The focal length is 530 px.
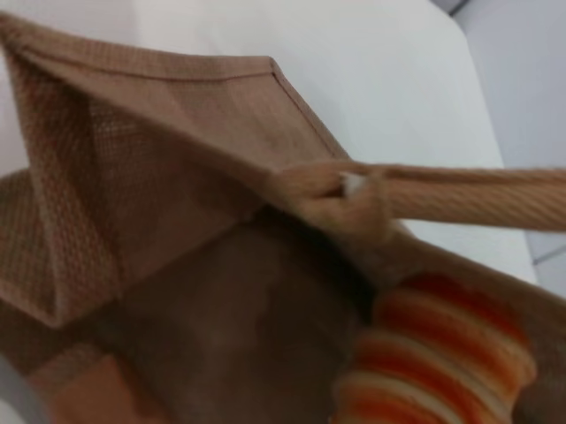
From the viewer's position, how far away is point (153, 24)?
332mm

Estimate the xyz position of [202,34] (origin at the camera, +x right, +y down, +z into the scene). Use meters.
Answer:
(-0.057, -0.119, 0.356)

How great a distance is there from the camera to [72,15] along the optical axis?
0.297 m

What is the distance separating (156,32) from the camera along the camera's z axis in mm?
330

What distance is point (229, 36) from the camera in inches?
14.65

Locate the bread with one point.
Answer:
(442, 352)

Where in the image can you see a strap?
(478, 195)

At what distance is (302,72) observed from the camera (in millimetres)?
405

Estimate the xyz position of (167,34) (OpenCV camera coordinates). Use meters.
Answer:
(-0.075, -0.111, 0.334)

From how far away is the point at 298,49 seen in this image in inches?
16.47

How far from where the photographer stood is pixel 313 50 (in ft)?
1.414

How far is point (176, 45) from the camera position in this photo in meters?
0.335
